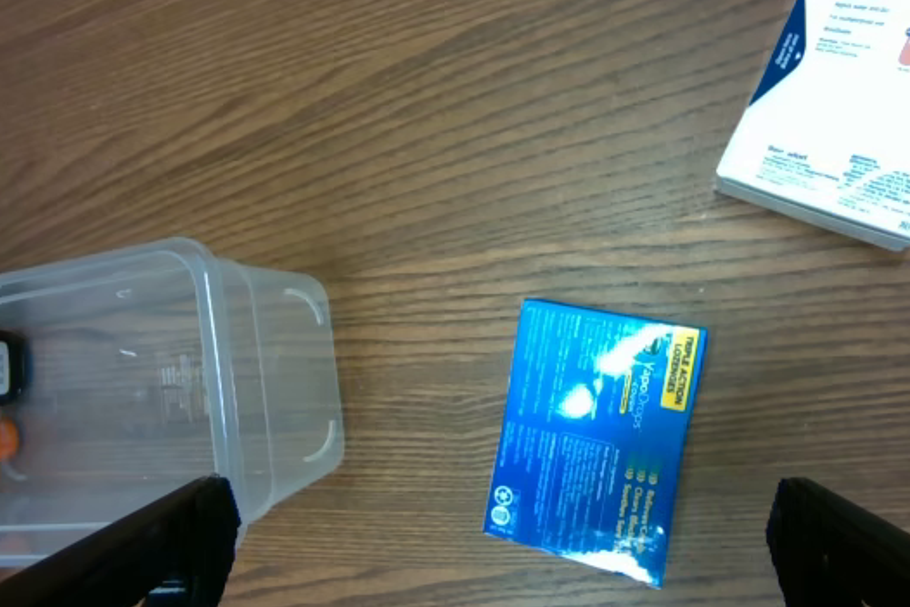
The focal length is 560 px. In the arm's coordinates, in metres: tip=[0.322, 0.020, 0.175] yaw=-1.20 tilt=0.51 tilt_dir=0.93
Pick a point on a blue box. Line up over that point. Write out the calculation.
Blue box: at (606, 367)
Spot straight below the gripper: (598, 385)
Offset right in the picture ≈ 0.004 m
Offset up in the picture ≈ 0.008 m
Picture right, in the arm's axes = (cos(yaw), sin(yaw)) = (cos(-1.20), sin(-1.20)) = (0.362, -0.932)
Picture up, in the arm's axes = (-sin(yaw), cos(yaw)) = (0.932, 0.362)
Move = offset right × picture right + offset up × picture up = 0.004 × (0.362, -0.932) + 0.008 × (0.932, 0.362) = (0.009, -0.001) m
Target = tip + move = (0.322, 0.020) + (0.009, -0.001) = (0.331, 0.019) m
Length of the move = √(0.009² + (-0.001)²) = 0.009 m
Lined up before moving (within 0.02 m)? 0.009 < 0.02, so yes
